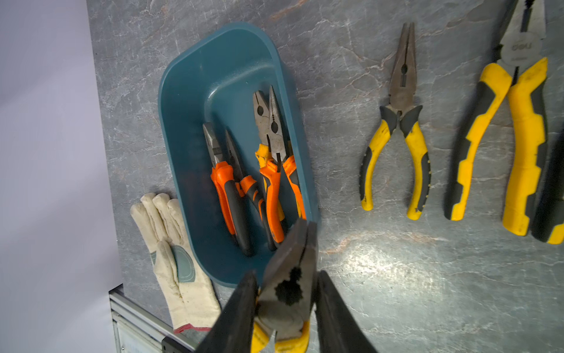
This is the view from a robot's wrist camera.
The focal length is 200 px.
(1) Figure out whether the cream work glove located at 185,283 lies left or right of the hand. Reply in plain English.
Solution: Relative to the gripper, the cream work glove located at 185,283 is on the left.
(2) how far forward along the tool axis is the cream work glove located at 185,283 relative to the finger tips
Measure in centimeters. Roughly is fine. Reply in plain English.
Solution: Ignoring sideways offset, the cream work glove located at 185,283 is ahead of the fingertips along the gripper's axis by 17 centimeters.
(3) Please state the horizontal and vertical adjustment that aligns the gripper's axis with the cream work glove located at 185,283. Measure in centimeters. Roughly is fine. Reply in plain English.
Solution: In gripper coordinates, pointing the fingers straight at the cream work glove located at 185,283 calls for a shift of 18 centimeters left and 24 centimeters down.
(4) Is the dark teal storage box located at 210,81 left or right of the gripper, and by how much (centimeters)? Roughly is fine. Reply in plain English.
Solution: Lining my fingers up with the dark teal storage box located at 210,81 takes a sideways move of 10 centimeters left.
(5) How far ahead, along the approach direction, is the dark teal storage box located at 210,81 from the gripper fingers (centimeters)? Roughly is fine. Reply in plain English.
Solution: Ignoring sideways offset, the dark teal storage box located at 210,81 is ahead of the fingertips along the gripper's axis by 21 centimeters.
